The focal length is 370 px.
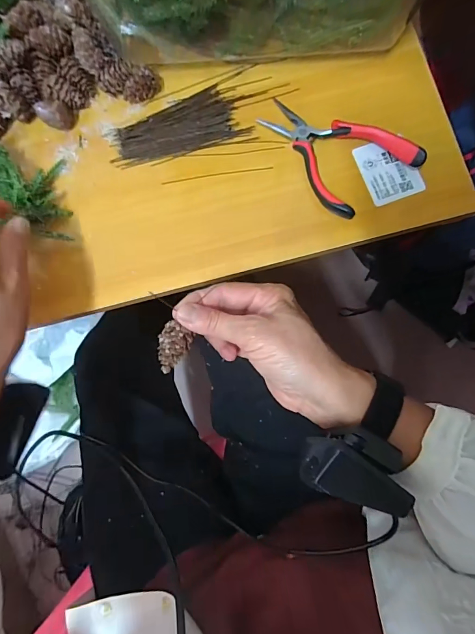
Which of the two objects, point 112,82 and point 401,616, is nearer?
point 401,616

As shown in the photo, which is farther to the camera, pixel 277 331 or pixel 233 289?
pixel 233 289

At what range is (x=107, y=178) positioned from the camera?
346 mm

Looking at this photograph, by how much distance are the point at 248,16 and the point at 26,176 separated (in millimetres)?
250

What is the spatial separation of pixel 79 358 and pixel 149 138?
0.857 feet

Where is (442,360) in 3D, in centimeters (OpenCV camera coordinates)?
(43.7, 9.2, 80.1)

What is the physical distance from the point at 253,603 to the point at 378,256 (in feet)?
2.203

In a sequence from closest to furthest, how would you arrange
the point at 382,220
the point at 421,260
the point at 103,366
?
the point at 382,220, the point at 103,366, the point at 421,260

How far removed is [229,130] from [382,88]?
0.148 m

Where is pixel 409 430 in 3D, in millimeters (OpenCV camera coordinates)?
(113, 75, 246)

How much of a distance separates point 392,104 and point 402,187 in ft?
0.258

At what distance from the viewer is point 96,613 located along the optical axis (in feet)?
1.206

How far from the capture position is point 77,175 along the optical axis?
0.349m

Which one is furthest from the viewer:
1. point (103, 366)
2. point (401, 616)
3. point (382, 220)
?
point (103, 366)

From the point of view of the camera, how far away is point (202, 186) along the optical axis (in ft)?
1.127

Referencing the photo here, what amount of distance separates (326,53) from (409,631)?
1.462ft

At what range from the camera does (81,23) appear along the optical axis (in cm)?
33.1

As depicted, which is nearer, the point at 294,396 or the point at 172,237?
the point at 294,396

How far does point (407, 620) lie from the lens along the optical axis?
8.49 inches

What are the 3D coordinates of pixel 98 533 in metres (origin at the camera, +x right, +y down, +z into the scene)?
(-0.151, 0.235, 0.407)

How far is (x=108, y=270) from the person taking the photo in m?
0.334

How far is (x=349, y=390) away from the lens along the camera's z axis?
242mm

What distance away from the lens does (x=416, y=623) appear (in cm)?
21.1
